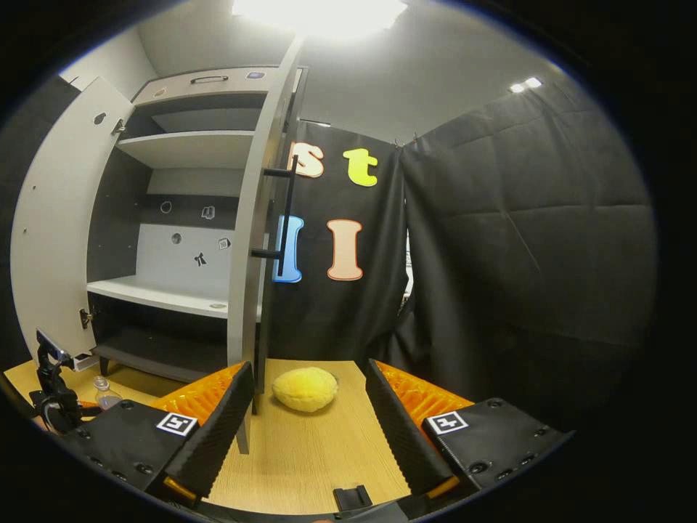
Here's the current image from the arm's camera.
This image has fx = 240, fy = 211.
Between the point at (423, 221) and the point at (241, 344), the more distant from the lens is the point at (423, 221).
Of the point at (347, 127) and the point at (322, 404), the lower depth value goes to the point at (322, 404).
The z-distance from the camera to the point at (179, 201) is 60.9cm.
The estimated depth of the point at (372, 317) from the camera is 105.3cm.
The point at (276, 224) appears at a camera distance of 41.9cm.
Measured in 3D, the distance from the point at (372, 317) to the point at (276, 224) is 77.7cm.
